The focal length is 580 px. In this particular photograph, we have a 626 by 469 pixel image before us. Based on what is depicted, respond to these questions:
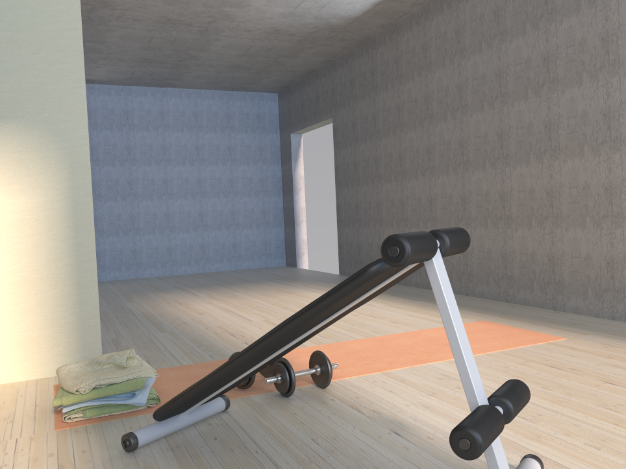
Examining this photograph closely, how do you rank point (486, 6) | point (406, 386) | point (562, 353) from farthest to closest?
point (486, 6), point (562, 353), point (406, 386)

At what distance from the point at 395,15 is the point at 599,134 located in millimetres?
2667

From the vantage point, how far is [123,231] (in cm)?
826

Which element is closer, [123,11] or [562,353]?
[562,353]

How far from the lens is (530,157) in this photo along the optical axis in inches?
176

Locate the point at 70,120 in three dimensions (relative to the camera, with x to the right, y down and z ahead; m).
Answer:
(-1.31, -0.61, 3.11)

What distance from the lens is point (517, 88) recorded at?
455cm

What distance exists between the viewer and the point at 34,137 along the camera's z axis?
9.97 feet

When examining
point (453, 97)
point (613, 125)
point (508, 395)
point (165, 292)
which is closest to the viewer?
point (508, 395)

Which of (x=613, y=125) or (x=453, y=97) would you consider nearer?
(x=613, y=125)

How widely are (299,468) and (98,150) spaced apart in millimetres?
7203

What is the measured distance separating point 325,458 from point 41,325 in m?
1.91

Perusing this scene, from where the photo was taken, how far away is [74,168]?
312 cm

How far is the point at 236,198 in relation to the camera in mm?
8944

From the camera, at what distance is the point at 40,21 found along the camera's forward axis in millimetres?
3044

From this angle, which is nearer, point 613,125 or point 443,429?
point 443,429

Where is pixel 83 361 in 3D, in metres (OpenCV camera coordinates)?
(-1.04, 0.57, 2.60)

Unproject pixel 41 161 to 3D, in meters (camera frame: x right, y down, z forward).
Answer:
(-1.44, -0.39, 3.05)

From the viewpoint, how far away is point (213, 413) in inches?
91.6

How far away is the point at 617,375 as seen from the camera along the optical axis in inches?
104

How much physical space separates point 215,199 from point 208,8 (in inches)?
150

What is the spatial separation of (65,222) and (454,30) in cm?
379

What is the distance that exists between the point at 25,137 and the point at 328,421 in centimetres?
214
